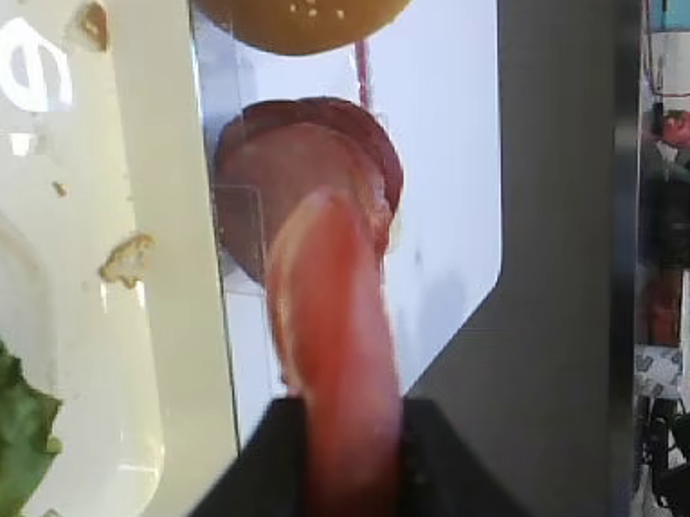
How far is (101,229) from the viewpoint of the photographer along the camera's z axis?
26.8 centimetres

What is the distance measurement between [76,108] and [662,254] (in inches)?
57.51

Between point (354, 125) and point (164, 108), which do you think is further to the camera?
point (354, 125)

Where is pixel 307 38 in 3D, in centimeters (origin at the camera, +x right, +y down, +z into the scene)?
(-1.2, -7.1, 28.5)

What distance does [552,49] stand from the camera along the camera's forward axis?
1341 millimetres

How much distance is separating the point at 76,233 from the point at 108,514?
9.1 centimetres

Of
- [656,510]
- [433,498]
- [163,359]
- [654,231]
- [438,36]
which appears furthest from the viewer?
[656,510]

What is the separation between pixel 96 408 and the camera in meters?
0.27

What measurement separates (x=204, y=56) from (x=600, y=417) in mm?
1288

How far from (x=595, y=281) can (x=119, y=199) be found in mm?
1214

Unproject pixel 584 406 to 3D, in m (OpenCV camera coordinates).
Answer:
(0.395, 0.243, 1.456)

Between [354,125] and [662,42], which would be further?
[662,42]

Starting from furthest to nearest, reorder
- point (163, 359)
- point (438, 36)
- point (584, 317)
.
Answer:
point (584, 317), point (438, 36), point (163, 359)

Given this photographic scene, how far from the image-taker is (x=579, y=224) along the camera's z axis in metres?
1.38

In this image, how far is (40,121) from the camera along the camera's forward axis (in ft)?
0.80

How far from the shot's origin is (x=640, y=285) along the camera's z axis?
1419 millimetres

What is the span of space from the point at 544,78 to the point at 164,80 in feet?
3.83

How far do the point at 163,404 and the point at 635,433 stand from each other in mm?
1299

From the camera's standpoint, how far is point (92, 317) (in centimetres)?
26.7

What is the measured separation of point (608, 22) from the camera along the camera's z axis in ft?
4.25

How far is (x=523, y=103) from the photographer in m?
1.38

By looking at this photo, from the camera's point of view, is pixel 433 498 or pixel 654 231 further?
pixel 654 231

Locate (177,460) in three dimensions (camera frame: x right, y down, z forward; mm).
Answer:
(-57, 69, 303)
